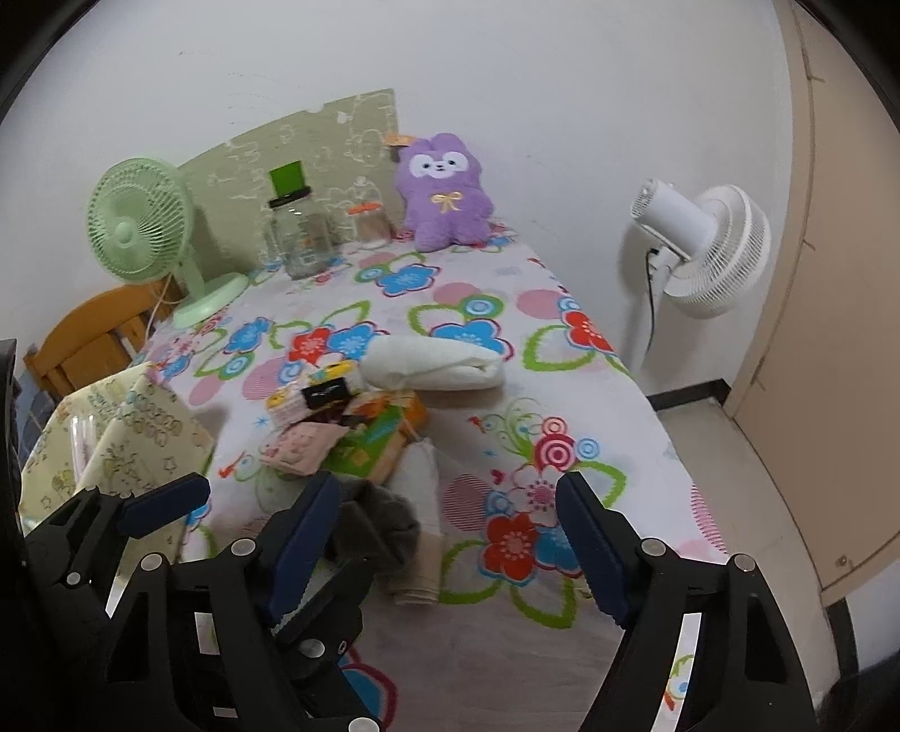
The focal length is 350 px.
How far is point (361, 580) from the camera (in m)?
0.106
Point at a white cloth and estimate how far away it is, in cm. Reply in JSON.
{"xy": [395, 362], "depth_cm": 20.7}
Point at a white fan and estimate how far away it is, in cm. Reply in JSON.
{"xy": [710, 255], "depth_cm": 44.2}
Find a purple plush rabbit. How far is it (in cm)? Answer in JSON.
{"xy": [439, 176], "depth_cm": 45.2}
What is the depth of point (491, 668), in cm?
12.2
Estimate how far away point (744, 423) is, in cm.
90.9
